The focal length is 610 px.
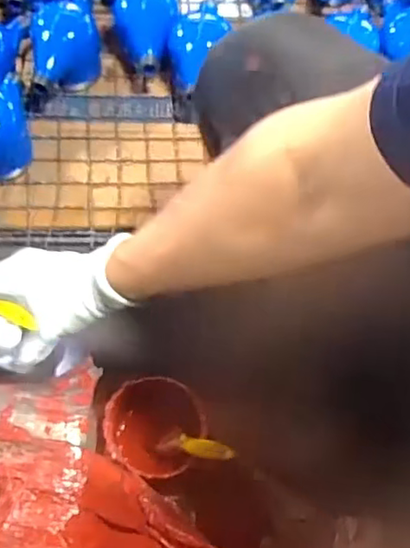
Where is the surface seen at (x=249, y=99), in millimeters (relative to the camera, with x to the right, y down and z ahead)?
(31, -118, 426)

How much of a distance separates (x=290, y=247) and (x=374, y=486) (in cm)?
47.5

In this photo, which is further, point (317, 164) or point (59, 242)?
point (59, 242)

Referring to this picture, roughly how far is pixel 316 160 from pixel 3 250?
0.470 meters

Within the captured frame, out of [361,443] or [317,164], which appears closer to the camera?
[317,164]

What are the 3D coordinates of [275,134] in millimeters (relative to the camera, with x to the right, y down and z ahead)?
(39, -76, 344)

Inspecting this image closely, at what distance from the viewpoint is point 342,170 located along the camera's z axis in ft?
1.000

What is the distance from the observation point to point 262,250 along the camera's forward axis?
1.246ft

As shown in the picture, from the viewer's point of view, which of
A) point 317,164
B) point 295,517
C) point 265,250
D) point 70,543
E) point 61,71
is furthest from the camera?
point 61,71

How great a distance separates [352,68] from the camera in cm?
40.7

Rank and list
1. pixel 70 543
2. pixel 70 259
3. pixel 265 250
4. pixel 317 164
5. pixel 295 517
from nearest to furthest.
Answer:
pixel 317 164 → pixel 265 250 → pixel 70 543 → pixel 70 259 → pixel 295 517

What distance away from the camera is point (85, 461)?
0.483m

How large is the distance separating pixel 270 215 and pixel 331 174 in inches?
2.27

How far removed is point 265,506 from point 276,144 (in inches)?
19.62

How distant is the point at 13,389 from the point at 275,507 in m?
0.348

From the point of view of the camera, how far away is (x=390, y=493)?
71.5 cm

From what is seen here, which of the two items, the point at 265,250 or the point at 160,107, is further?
the point at 160,107

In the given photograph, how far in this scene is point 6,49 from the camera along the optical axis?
0.755 metres

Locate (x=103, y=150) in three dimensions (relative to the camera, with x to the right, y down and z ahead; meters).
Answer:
(-0.124, -0.149, 0.762)

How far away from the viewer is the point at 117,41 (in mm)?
827

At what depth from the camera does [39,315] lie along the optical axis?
0.511 meters

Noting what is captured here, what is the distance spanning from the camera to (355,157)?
295 mm

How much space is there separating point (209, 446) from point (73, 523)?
6.96 inches
